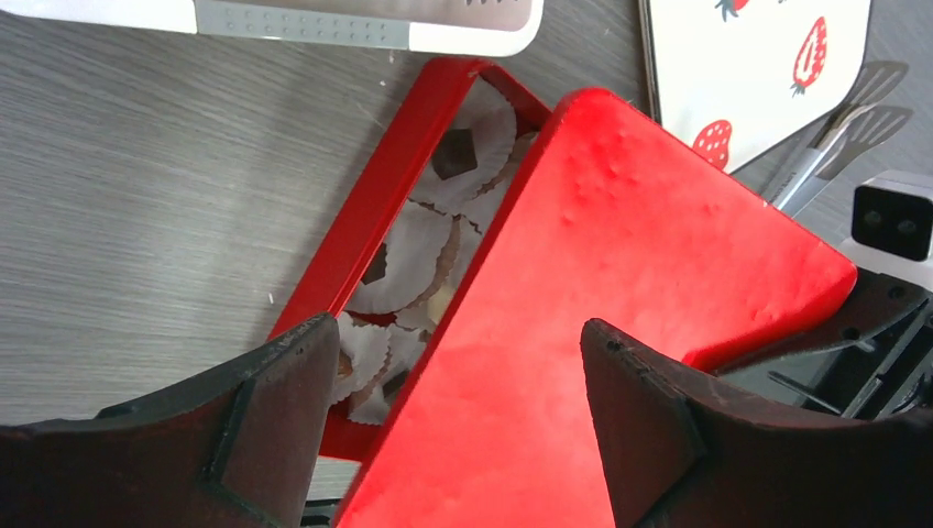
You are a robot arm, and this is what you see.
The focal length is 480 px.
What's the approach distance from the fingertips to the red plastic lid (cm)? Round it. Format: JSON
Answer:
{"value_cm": 6}
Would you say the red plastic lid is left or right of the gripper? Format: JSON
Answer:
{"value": "right"}
